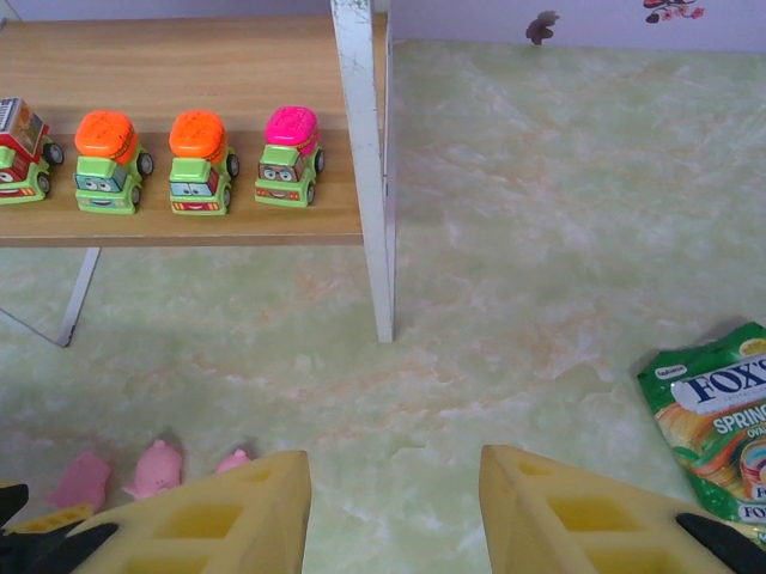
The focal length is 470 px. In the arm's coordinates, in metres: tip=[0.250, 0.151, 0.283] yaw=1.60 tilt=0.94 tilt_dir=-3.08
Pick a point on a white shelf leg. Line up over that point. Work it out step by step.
White shelf leg: pixel (357, 114)
Where the gripper would land: (413, 521)
Offset right in the picture ≈ -0.012 m
Offset up in the picture ≈ 0.129 m
Picture right, in the arm's axes = (cos(yaw), sin(yaw)) = (cos(1.60), sin(1.60)) = (-0.029, 1.000)
Picture up, in the arm's axes = (-sin(yaw), cos(yaw)) = (-1.000, -0.029)
Move = offset right × picture right + offset up × picture up = -0.012 × (-0.029, 1.000) + 0.129 × (-1.000, -0.029) = (-0.129, -0.016) m
Goal = tip + move = (0.250, 0.151) + (-0.129, -0.016) = (0.121, 0.135) m
Distance to move = √((-0.129)² + (-0.016)²) = 0.130 m
Lined up to begin with (within 0.02 m)? 0.130 ≥ 0.02, so no
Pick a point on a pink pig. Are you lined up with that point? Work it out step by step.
Pink pig: pixel (158, 471)
Where the gripper would land: (413, 521)
Offset right in the picture ≈ -0.179 m
Offset up in the picture ≈ 0.033 m
Picture right, in the arm's axes = (cos(yaw), sin(yaw)) = (cos(1.60), sin(1.60)) = (-0.029, 1.000)
Picture up, in the arm's axes = (-sin(yaw), cos(yaw)) = (-1.000, -0.029)
Move = offset right × picture right + offset up × picture up = -0.179 × (-0.029, 1.000) + 0.033 × (-1.000, -0.029) = (-0.028, -0.180) m
Goal = tip + move = (0.250, 0.151) + (-0.028, -0.180) = (0.222, -0.029) m
Distance to move = √((-0.028)² + (-0.180)²) = 0.182 m
Lined up (within 0.02 m)? 0.182 ≥ 0.02, so no
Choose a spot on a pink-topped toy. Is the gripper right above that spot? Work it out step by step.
Pink-topped toy: pixel (84, 481)
Where the gripper would land: (413, 521)
Offset right in the picture ≈ -0.232 m
Offset up in the picture ≈ 0.028 m
Picture right, in the arm's axes = (cos(yaw), sin(yaw)) = (cos(1.60), sin(1.60)) = (-0.029, 1.000)
Picture up, in the arm's axes = (-sin(yaw), cos(yaw)) = (-1.000, -0.029)
Move = offset right × picture right + offset up × picture up = -0.232 × (-0.029, 1.000) + 0.028 × (-1.000, -0.029) = (-0.021, -0.233) m
Goal = tip + move = (0.250, 0.151) + (-0.021, -0.233) = (0.229, -0.082) m
Distance to move = √((-0.021)² + (-0.233)²) = 0.234 m
Lined up (within 0.02 m)? 0.234 ≥ 0.02, so no
